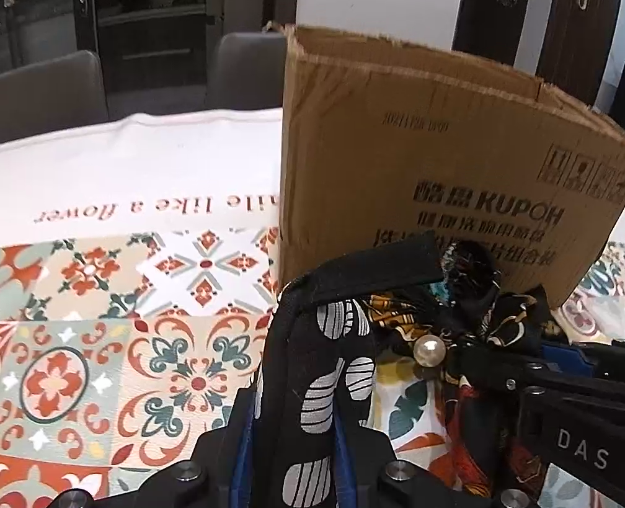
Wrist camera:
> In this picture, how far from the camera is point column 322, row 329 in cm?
Its depth is about 9.2 cm.
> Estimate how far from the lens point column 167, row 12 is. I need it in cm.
It's 249.2 cm away.
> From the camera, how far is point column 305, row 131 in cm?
17.2 cm from the camera.
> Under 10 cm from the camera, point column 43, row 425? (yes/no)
no
